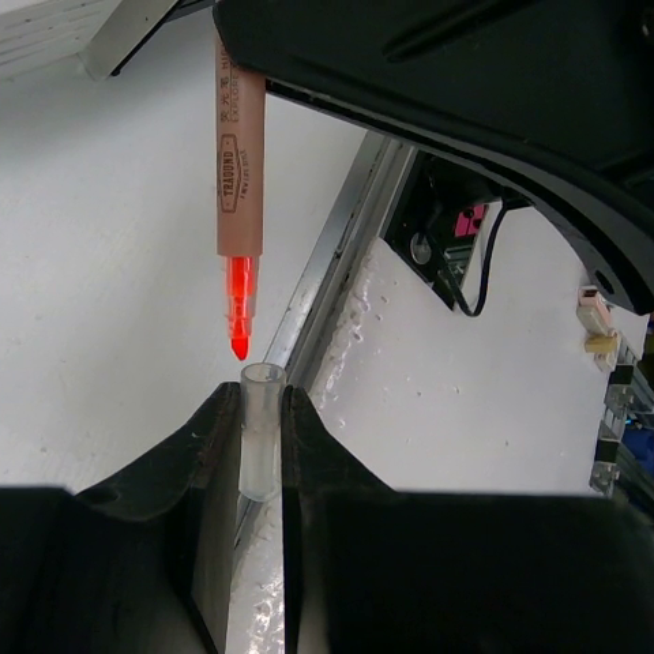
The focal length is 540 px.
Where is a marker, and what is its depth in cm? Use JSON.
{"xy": [240, 89], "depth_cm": 11.5}
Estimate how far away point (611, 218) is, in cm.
10.2
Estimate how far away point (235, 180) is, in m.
0.120
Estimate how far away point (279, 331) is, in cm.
39.3
